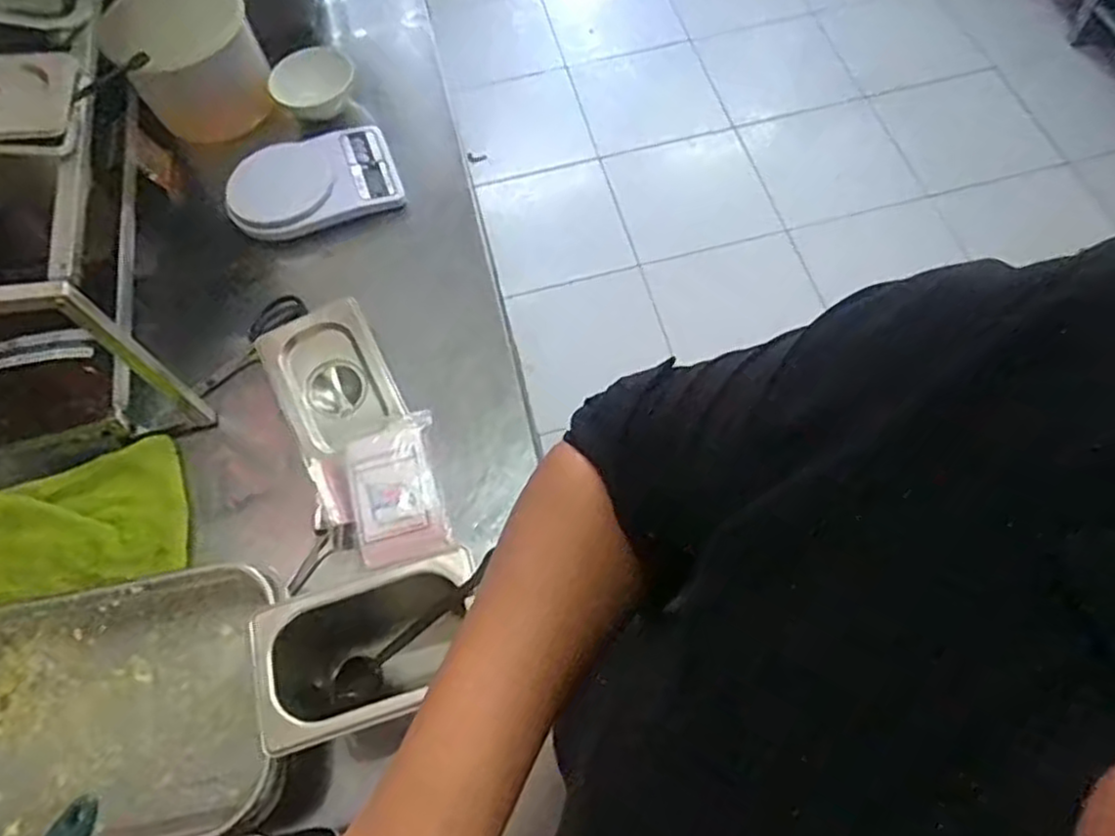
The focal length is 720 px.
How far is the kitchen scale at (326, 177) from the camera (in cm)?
86.9
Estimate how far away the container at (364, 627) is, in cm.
59.3
